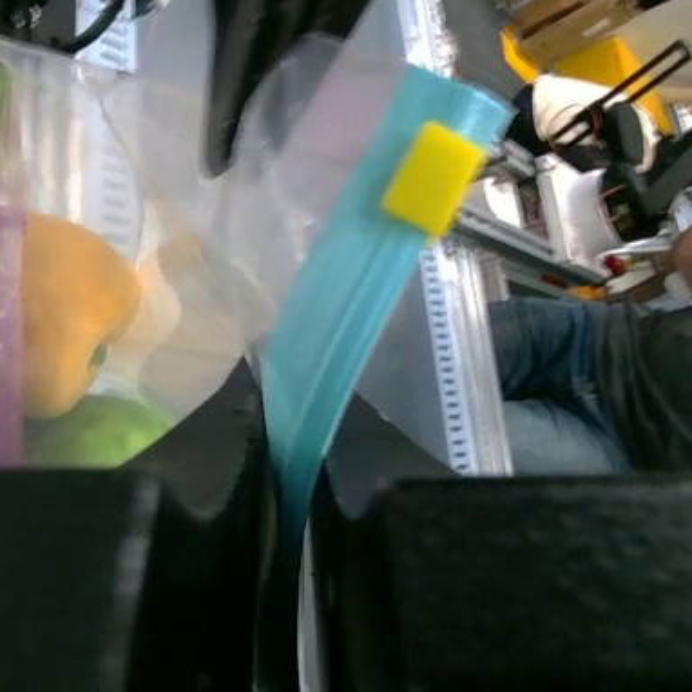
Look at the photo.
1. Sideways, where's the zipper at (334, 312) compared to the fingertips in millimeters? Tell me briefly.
About 7mm right.
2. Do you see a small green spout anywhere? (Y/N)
N
